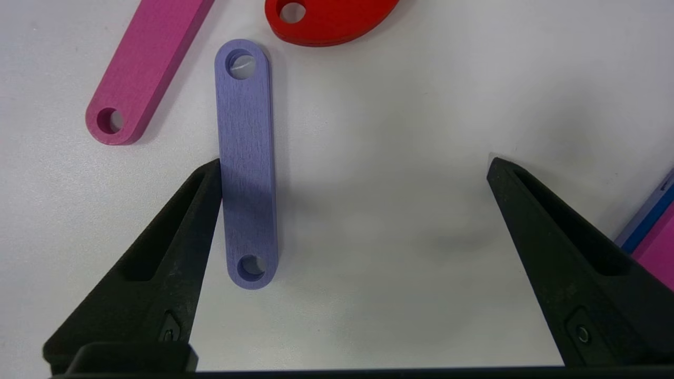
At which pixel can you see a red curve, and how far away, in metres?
(326,21), 0.115 metres

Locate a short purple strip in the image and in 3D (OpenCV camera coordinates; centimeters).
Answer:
[246,168], at (-3.1, -0.7, 12.0)

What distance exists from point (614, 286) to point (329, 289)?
0.286ft

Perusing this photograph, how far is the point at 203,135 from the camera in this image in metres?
0.124

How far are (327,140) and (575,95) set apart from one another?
0.302 feet

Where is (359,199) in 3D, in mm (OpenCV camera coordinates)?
(10, 5, 127)

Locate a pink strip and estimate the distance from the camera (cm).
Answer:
(144, 68), 11.5 cm

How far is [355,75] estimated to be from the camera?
0.400 ft

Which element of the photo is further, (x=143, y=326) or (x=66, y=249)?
(x=66, y=249)

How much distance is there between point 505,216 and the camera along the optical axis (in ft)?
0.351

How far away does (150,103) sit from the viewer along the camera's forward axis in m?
0.117

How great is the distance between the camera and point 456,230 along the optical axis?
0.420 ft

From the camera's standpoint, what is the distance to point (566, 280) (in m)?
0.078

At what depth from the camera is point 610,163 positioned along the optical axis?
0.126 meters

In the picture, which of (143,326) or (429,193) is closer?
(143,326)

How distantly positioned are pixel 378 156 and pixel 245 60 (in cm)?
5.9

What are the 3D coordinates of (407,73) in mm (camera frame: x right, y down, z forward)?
(27, -41, 122)

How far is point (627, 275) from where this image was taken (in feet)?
0.231

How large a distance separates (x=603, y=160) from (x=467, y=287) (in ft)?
0.227
